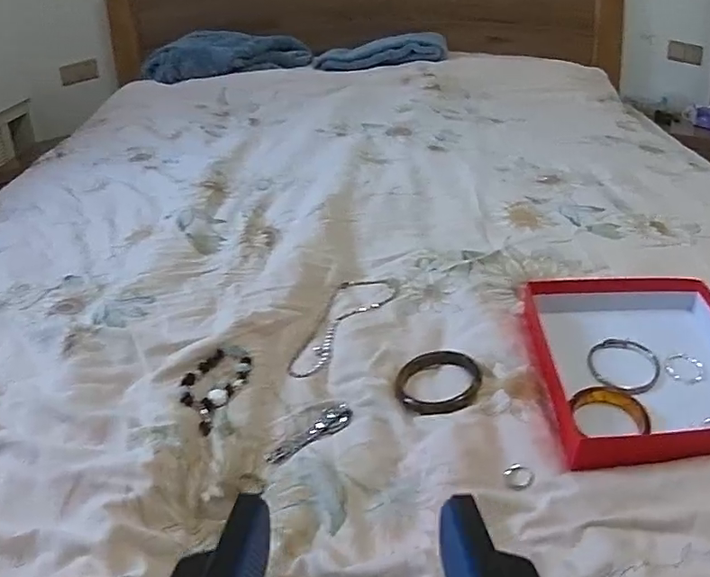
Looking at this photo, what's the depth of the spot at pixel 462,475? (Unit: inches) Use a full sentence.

Seen from the camera, the spot at pixel 462,475 lies at a depth of 14.7 inches.

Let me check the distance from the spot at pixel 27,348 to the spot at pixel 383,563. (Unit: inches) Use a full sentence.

Measured point to point, the spot at pixel 27,348 and the spot at pixel 383,563 are 17.9 inches apart.

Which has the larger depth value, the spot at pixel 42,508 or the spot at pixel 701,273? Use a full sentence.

Between the spot at pixel 42,508 and the spot at pixel 701,273, the more distant from the lens is the spot at pixel 701,273.

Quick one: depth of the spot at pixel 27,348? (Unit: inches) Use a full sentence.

The spot at pixel 27,348 is at a depth of 21.0 inches.

